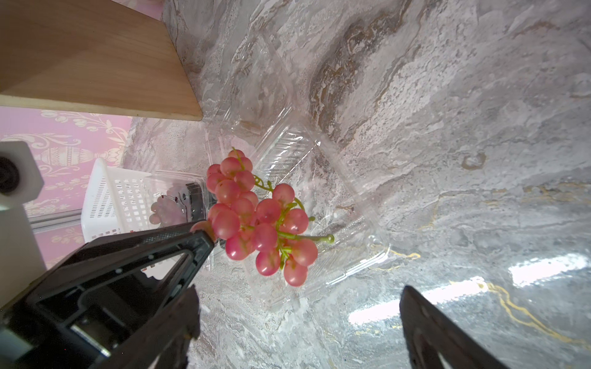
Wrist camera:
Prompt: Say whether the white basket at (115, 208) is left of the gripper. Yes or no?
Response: Yes

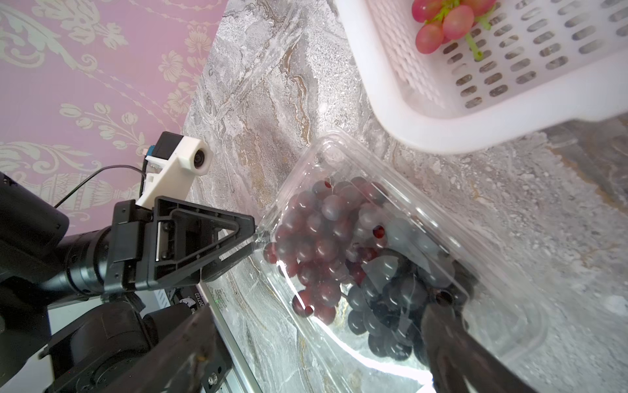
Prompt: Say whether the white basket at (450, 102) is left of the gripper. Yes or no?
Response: No

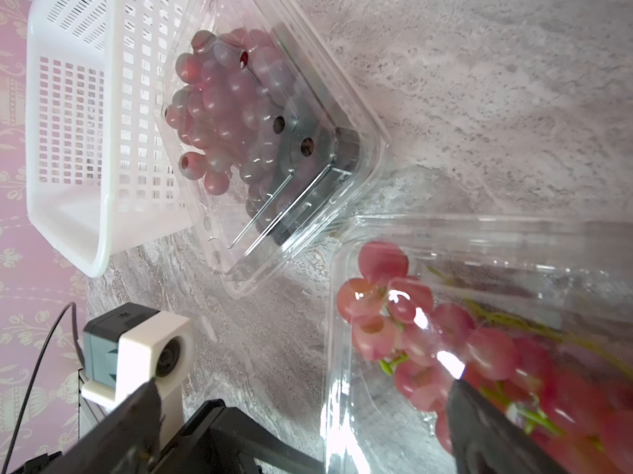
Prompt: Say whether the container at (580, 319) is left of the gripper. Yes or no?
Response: No

